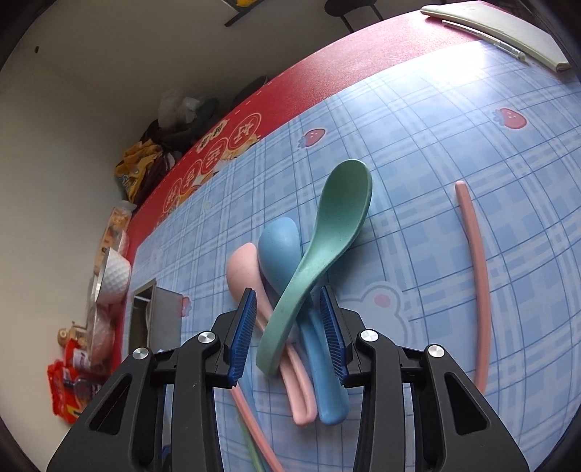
Query: what depth is the spot at pixel <116, 110> at
Result: 33.8 inches
Query: What's the z-distance of the spot at pixel <424, 81> from the camera?
Result: 5.3 inches
Query: Which is nearer in depth, the spot at pixel <409, 349> or the spot at pixel <334, 234>?
Result: the spot at pixel <409, 349>
